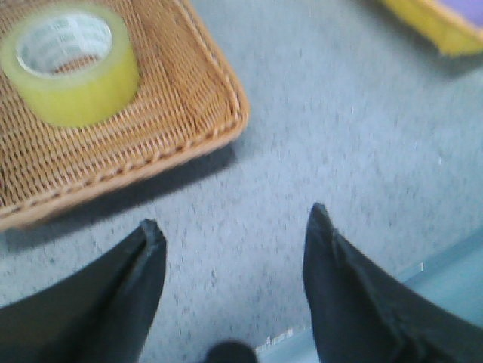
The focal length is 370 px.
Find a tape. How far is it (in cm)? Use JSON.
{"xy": [68, 33], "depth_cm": 36.5}
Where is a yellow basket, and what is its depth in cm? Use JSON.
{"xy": [456, 38], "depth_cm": 34.8}
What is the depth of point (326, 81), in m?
0.40
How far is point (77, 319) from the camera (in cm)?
6.5
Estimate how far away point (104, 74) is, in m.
0.32
